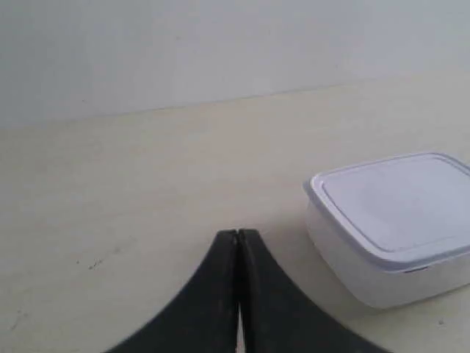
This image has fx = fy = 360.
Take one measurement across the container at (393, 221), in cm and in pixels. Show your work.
True size ~ 15.0 cm
Opposite edges: (382, 159), (405, 304)
Apparent size = sqrt((405 - 382)**2 + (304 - 159)**2) = 147 px
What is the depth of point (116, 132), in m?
0.608
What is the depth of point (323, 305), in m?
0.319
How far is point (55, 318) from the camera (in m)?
0.311
